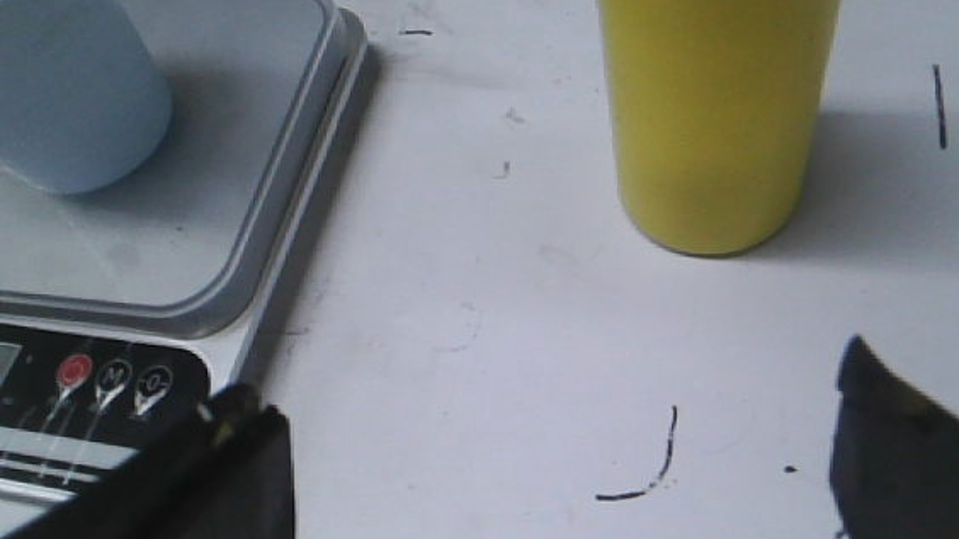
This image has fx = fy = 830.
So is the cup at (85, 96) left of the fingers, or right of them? left
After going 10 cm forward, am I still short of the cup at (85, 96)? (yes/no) Yes
